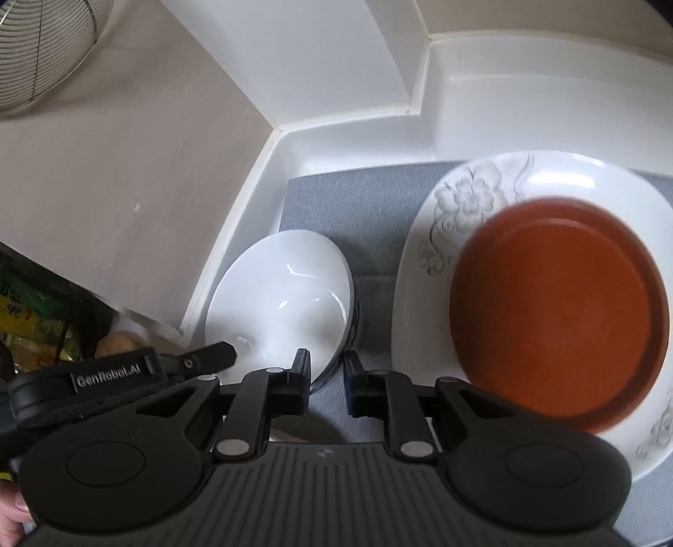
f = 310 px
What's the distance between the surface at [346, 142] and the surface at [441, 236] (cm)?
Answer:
14.5
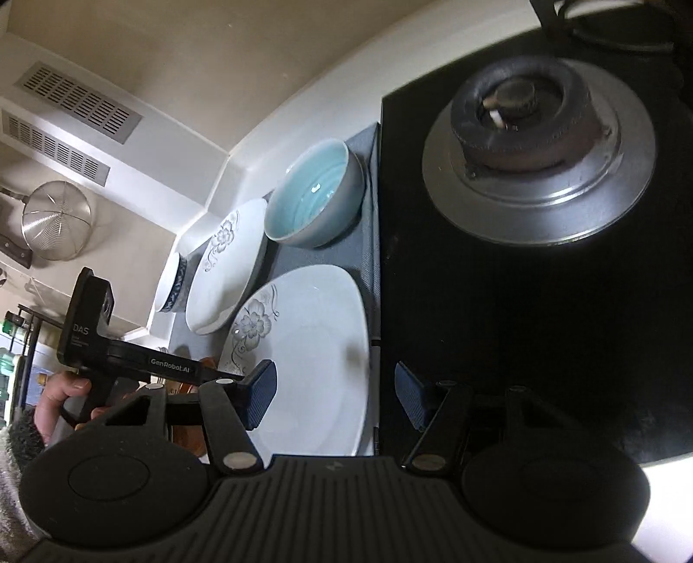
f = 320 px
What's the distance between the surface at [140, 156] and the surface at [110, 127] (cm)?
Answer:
9.1
